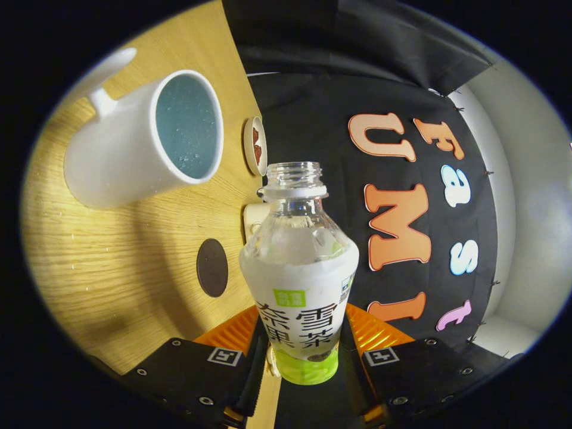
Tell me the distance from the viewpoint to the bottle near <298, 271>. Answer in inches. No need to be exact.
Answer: 3 in
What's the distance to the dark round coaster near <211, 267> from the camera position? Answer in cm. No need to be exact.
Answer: 24 cm
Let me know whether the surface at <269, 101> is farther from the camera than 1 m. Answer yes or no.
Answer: no
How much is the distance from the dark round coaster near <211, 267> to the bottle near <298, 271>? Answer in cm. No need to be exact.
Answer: 21 cm
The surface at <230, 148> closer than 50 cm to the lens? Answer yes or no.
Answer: yes
